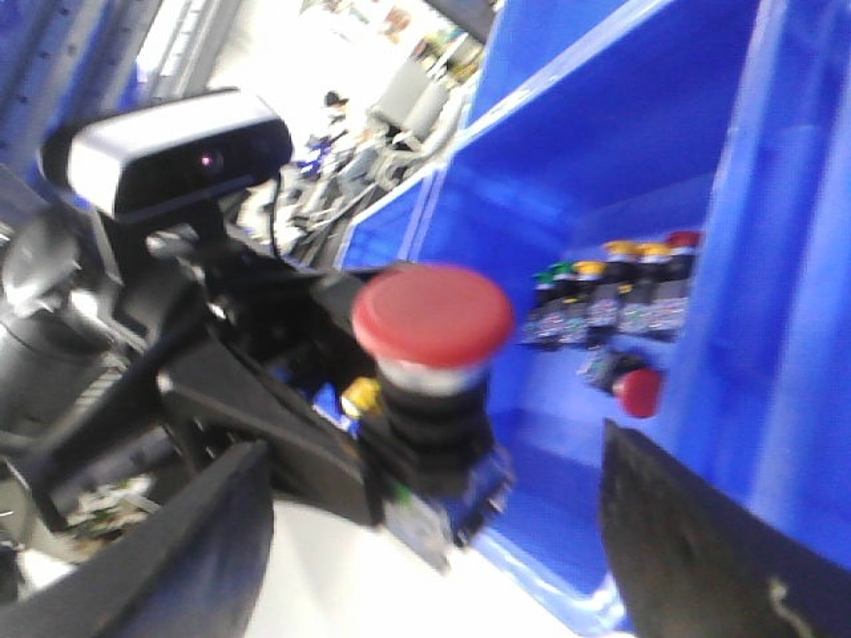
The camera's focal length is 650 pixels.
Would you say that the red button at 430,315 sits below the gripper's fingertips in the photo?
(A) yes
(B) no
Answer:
(B) no
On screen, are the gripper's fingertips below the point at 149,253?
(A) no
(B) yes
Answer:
(B) yes
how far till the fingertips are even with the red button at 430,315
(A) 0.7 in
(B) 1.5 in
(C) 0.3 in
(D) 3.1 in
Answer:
(B) 1.5 in
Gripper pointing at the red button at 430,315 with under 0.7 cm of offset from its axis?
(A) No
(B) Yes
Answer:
(A) No
